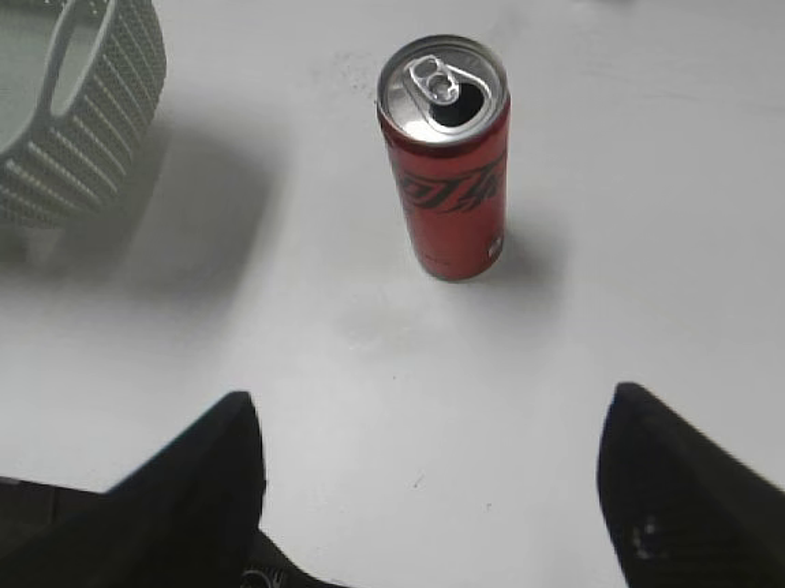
Compute the depth of the can in camera coordinates. Reply in plain English. Relative to the camera, the can sits at a depth of 0.267 m.
Edge to edge, how wide is the can? Reply in plain English. For the can, the width is 0.049 m.
